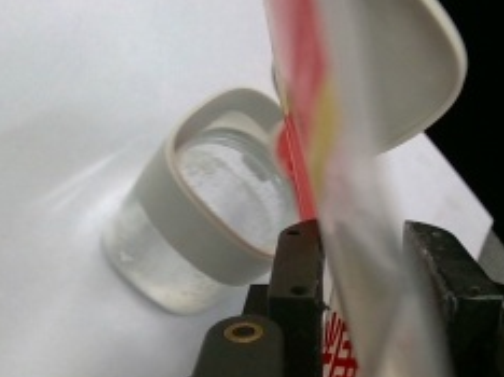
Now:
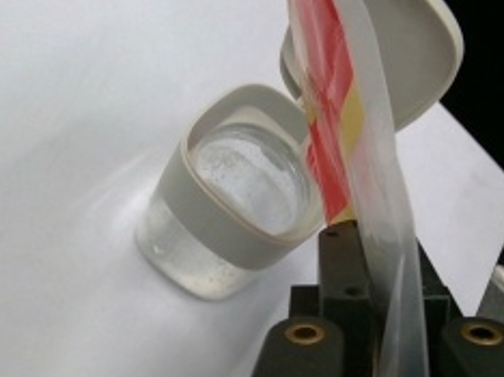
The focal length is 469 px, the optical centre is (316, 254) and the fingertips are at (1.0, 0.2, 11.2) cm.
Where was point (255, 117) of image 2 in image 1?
[242, 123]
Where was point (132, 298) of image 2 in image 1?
[94, 310]
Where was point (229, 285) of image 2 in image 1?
[203, 299]
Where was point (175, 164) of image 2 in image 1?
[157, 164]
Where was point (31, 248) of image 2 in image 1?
out of view
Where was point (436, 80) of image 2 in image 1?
[432, 103]
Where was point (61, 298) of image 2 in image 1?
[12, 307]
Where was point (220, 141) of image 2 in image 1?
[203, 145]
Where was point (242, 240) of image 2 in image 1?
[221, 250]
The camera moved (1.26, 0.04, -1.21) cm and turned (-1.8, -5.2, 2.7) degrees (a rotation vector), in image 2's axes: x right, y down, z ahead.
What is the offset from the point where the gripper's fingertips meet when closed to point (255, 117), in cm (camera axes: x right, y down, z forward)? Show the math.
Same point in image 1: (242, 123)
Lens distortion: small
With the camera's turn undone = (242, 123) rotated by (1.8, 5.2, -2.7) degrees = (278, 111)
Shift in x = 278 - 255 = 23 px
Pixels from centre = 278 - 316 = -38 px
Depth = (focal length · move right - pixels from centre · move ahead) / shift = (469 · 1.26 - (-38) · (-1.21)) / 23 = (590.94 - 45.98) / 23 = 544.96 / 23 = 23.7 cm
Right of the camera = (x - centre x) · depth / focal length = (255 - 316) · 23.7 / 469 = -3.1 cm
Down from the camera = (y - centre y) · depth / focal length = (117 - 254) · 23.7 / 469 = -6.9 cm
Offset = (right, down, depth) - fingertips = (-3.1, -6.9, 23.7) - (1.0, 0.2, 11.2) = (-4.1, -7.1, 12.5) cm
Between the fingers? no
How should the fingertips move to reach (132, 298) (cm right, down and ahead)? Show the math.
Same point in image 1: (94, 310)
Lens distortion: small
With the camera's turn undone = (94, 310) rotated by (1.8, 5.2, -2.7) degrees = (147, 302)
Shift in x = 147 - 132 = 15 px
Pixels from centre = 147 - 316 = -169 px
Depth = (focal length · move right - pixels from centre · move ahead) / shift = (469 · 1.26 - (-169) · (-1.21)) / 15 = (590.94 - 204.49) / 15 = 386.45 / 15 = 25.8 cm
Right of the camera = (x - centre x) · depth / focal length = (132 - 316) · 25.8 / 469 = -10.1 cm
Down from the camera = (y - centre y) · depth / focal length = (298 - 254) · 25.8 / 469 = 2.4 cm
Offset = (right, down, depth) - fingertips = (-10.1, 2.4, 25.8) - (1.0, 0.2, 11.2) = (-11.1, 2.2, 14.6) cm
Between the fingers? no
